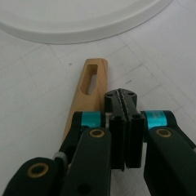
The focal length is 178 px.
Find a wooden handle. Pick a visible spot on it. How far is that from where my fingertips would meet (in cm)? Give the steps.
Where the fingertips would meet: pixel (114, 108), depth ≈ 11.2 cm
Wooden handle: pixel (86, 87), depth ≈ 10.3 cm
Ahead = object depth - fingertip depth = 10.3 - 11.2 = -0.9 cm
Right of the fingertips ≈ -1.7 cm
Down from the fingertips ≈ -1.2 cm
Straight-line distance = √(ahead² + right² + down²) = √((-0.9)² + (-1.7)² + (-1.2)²) = 2.3 cm
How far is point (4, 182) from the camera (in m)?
0.103
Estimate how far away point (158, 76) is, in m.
0.120
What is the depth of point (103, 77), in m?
0.103
